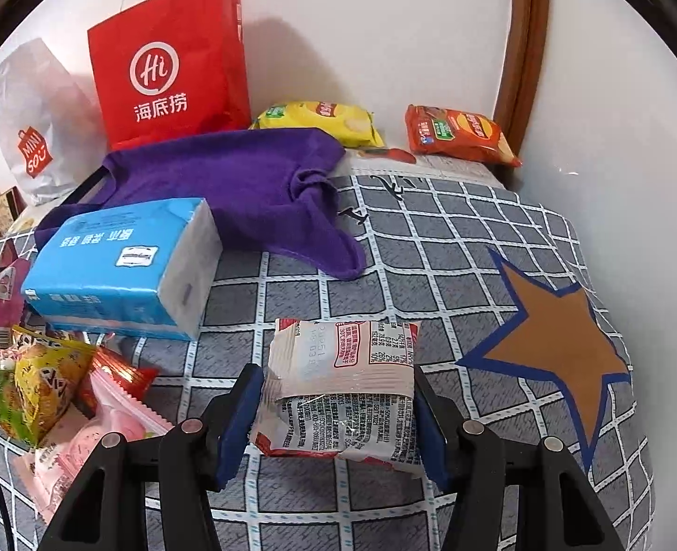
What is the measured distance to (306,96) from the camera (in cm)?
43.5

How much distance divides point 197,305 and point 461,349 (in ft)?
0.562

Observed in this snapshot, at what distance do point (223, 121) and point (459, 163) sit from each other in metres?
0.351

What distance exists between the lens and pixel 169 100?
301 millimetres

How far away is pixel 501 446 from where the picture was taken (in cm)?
6.1

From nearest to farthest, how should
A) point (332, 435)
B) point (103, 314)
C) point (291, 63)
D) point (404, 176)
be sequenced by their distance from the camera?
point (332, 435), point (103, 314), point (404, 176), point (291, 63)

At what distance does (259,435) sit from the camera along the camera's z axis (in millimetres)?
94

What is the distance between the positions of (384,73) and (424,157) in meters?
0.186

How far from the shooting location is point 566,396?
0.445 feet

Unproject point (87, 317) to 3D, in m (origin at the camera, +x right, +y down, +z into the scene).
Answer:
(-0.171, 0.025, 0.140)

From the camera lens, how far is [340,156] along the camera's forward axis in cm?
32.4

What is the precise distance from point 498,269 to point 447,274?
5.4cm

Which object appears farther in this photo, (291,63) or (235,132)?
(291,63)

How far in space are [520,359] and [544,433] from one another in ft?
0.178

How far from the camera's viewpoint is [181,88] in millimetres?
292

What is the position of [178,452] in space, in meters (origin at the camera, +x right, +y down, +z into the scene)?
(-0.043, 0.047, 0.058)

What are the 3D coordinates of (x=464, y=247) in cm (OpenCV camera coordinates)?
(11.1, -2.6, 23.8)

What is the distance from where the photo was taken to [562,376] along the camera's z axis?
14.8 cm

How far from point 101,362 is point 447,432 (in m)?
0.180

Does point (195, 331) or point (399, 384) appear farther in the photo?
point (195, 331)

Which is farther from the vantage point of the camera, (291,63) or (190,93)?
(291,63)

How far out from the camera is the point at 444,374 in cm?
15.4

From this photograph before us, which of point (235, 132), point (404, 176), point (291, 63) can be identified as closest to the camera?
point (404, 176)
